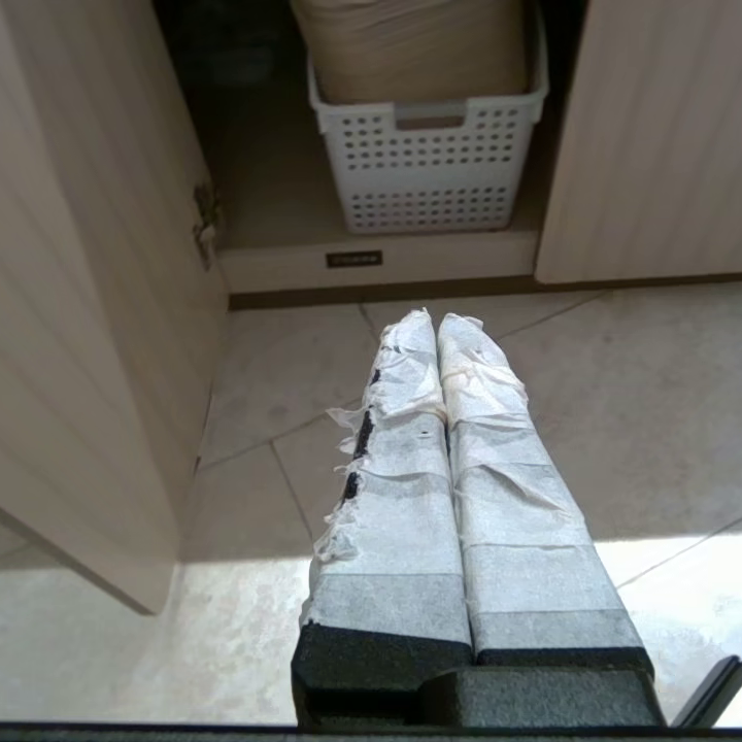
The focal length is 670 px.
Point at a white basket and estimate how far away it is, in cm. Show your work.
Position in the image: (426, 178)
Opposite edges: (330, 159), (537, 120)
Apparent span = sqrt((537 - 330)^2 + (159 - 120)^2) = 211 px
True span: about 24.0 cm
Distance = focal length * true span / apparent span = 670 * 24.0 / 211 = 76.2 cm
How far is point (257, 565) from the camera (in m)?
0.744
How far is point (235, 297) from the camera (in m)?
0.916
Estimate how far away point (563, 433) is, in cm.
81.1
